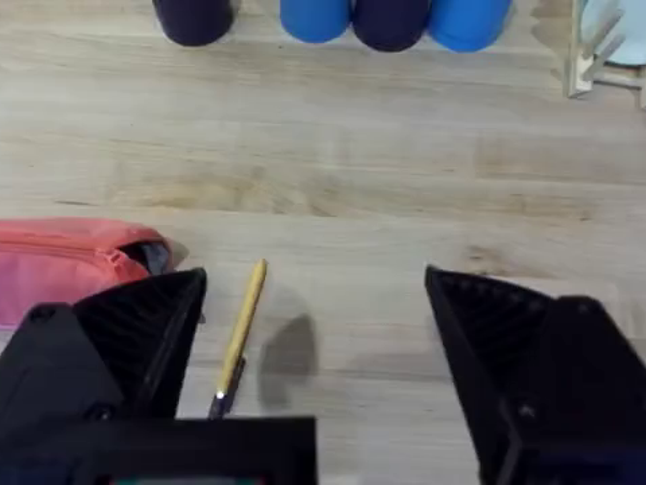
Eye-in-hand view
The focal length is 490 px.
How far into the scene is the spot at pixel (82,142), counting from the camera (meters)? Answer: 0.459 m
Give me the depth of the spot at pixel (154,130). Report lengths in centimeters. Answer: 46.3 cm
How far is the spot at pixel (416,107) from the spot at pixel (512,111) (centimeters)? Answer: 9.1 cm
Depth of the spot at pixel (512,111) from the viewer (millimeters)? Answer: 474 mm
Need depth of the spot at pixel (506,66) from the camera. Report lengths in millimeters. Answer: 488 mm
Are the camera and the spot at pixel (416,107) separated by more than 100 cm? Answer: no
